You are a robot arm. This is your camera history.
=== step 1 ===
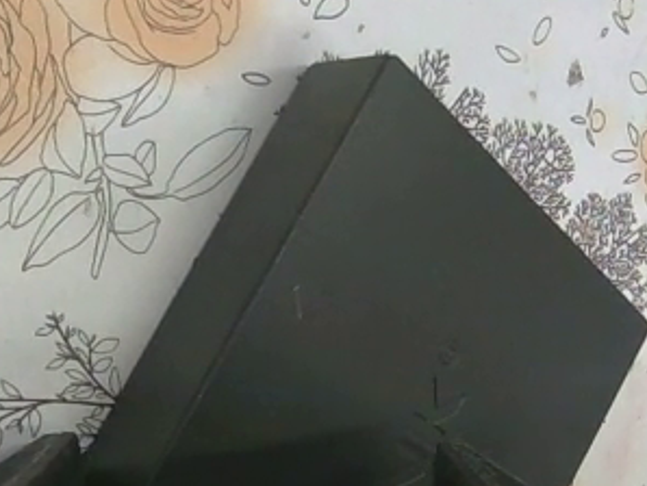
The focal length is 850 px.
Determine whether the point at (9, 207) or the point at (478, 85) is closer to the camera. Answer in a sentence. Measured from the camera, the closer of the point at (9, 207) and the point at (478, 85) is the point at (9, 207).
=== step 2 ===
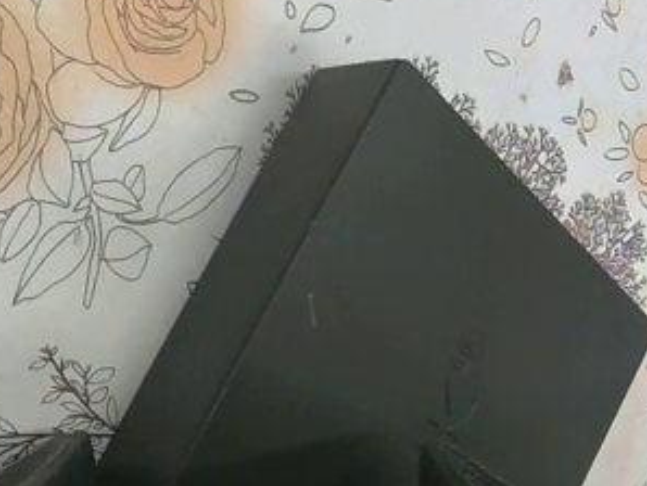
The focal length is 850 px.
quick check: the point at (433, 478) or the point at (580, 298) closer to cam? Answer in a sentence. Of the two, the point at (433, 478) and the point at (580, 298), the one nearest the camera is the point at (433, 478).
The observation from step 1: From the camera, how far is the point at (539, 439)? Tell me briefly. The depth of the point at (539, 439) is 18.2 centimeters.
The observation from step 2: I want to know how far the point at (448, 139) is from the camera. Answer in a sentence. The point at (448, 139) appears at a camera distance of 15.5 centimeters.
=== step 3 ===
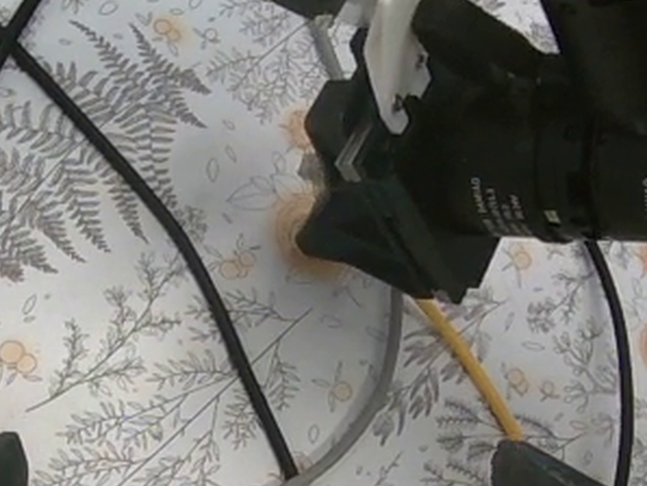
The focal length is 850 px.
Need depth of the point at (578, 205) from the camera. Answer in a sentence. The distance between the lens and the point at (578, 205) is 27.7 centimeters.
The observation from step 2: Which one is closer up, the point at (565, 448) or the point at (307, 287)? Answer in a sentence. Of the point at (565, 448) and the point at (307, 287), the one in front from the camera's view is the point at (307, 287).
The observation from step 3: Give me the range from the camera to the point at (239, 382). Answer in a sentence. The z-distance from the camera to the point at (239, 382) is 37.5 centimeters.
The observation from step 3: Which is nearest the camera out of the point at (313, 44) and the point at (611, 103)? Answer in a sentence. Between the point at (611, 103) and the point at (313, 44), the nearer to the camera turns out to be the point at (611, 103).
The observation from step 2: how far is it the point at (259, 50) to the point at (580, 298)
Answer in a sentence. The distance of the point at (259, 50) from the point at (580, 298) is about 8.4 centimeters.
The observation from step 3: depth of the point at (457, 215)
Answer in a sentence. The distance from the camera to the point at (457, 215) is 30.8 centimeters.
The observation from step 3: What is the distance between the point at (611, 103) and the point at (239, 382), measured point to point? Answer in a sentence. The distance from the point at (611, 103) to the point at (239, 382) is 20.5 centimeters.
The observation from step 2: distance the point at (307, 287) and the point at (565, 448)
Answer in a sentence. Measured in 3D, the distance from the point at (307, 287) to the point at (565, 448) is 8.2 centimeters.
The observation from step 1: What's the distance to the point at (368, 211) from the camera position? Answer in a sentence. The point at (368, 211) has a depth from the camera of 14.9 centimeters.
